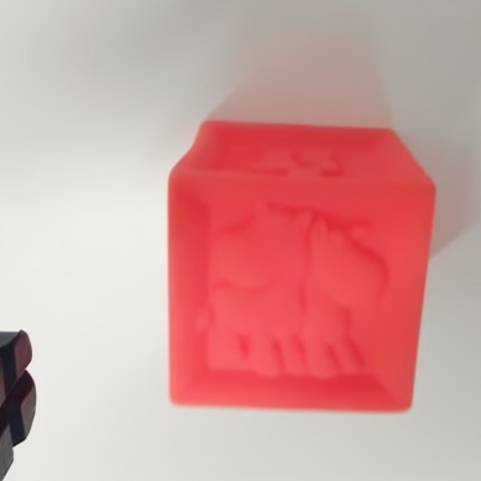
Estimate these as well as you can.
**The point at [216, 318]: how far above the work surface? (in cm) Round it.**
5 cm

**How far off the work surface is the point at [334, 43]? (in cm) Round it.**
0 cm

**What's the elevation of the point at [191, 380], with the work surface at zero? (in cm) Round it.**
5 cm

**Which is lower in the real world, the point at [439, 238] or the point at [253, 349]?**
The point at [439, 238]

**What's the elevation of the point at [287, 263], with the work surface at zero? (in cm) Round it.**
5 cm

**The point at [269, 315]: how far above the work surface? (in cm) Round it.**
5 cm

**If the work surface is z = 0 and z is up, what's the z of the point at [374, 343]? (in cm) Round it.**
5 cm

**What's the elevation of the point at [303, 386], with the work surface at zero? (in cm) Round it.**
5 cm

